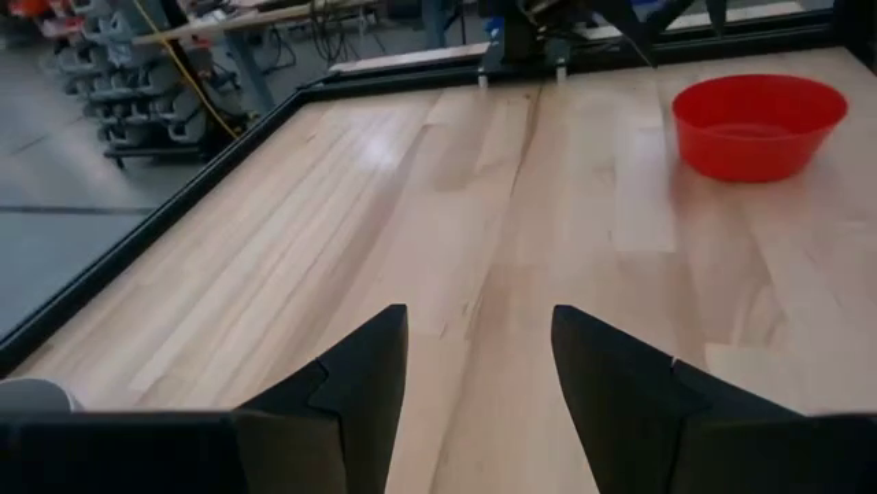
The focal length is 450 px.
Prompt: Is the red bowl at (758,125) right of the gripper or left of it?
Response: right

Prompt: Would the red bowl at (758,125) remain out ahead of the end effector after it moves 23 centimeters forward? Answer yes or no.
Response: yes

